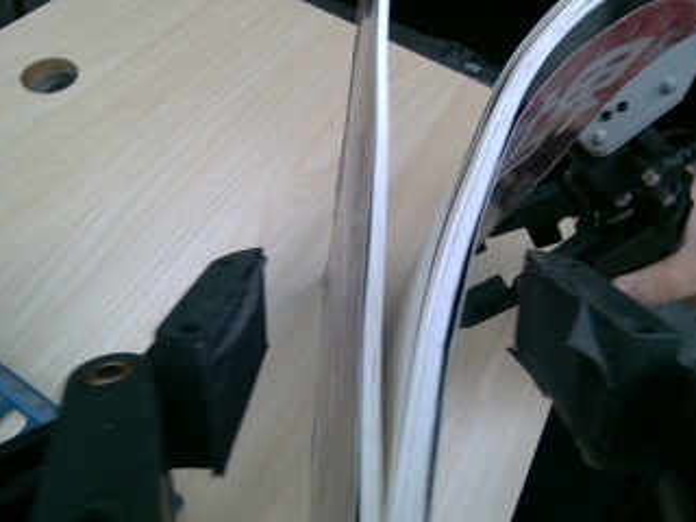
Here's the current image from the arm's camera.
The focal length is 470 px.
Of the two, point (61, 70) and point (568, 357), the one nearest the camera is point (568, 357).
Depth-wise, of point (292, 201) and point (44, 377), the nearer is point (44, 377).
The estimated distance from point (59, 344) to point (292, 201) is 19.9 cm.
